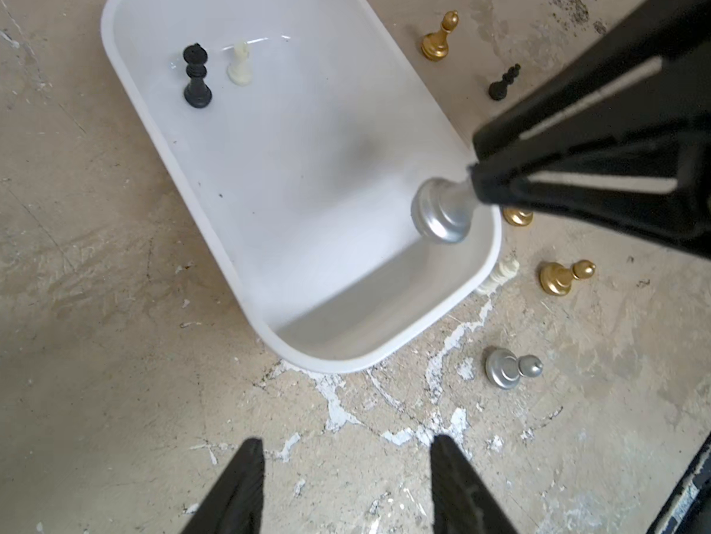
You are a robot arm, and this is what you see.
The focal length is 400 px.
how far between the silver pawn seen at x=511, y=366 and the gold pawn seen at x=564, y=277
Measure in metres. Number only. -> 0.085
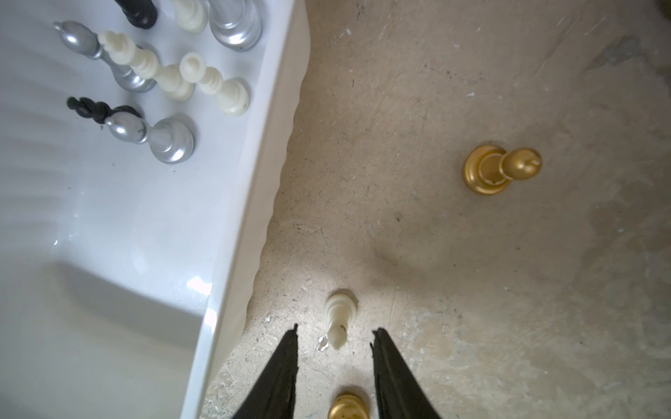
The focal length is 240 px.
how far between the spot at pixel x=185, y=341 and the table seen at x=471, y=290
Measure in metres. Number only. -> 0.180
